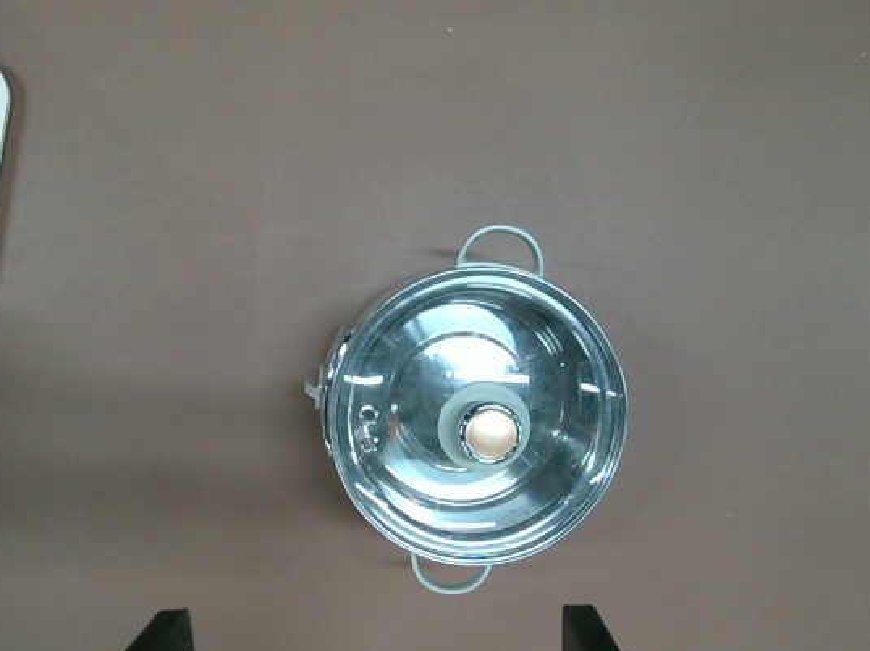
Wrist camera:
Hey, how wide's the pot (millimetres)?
239
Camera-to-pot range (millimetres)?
451
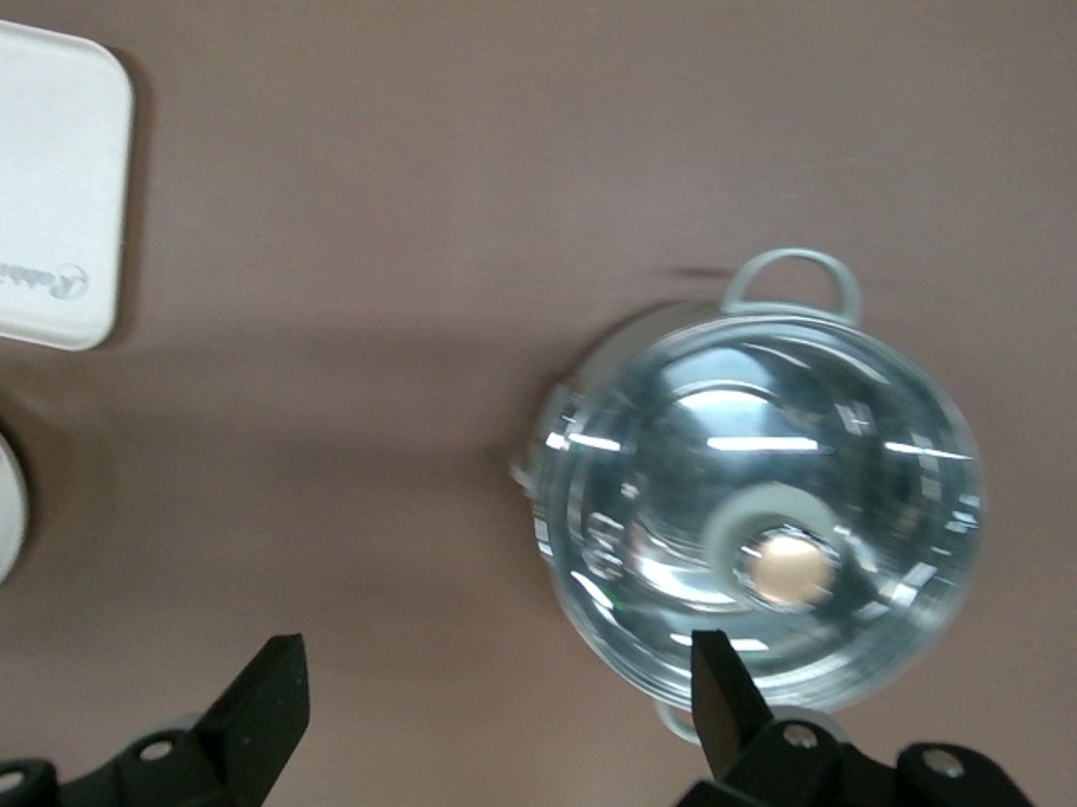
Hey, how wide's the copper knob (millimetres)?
39
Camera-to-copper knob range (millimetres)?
317
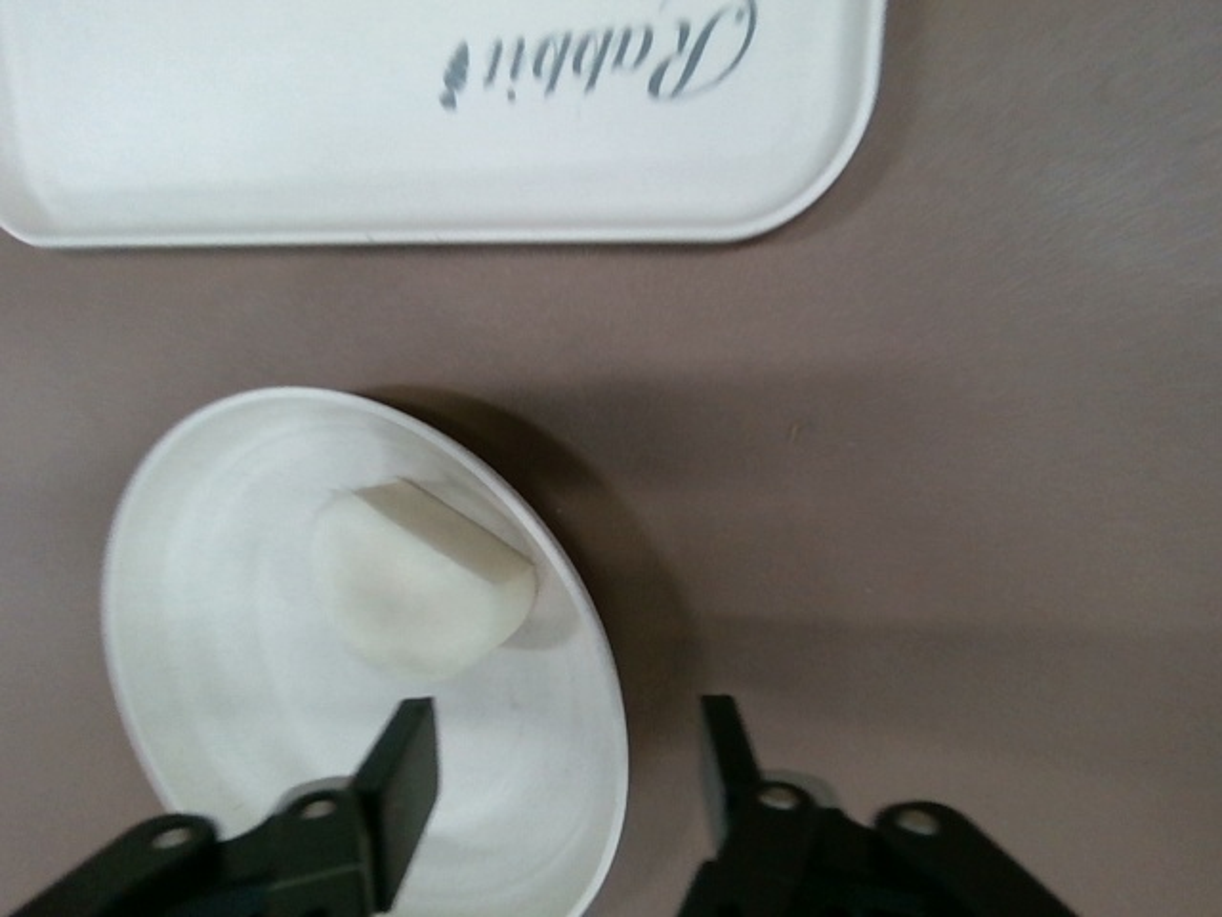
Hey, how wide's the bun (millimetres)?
65
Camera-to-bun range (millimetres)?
209
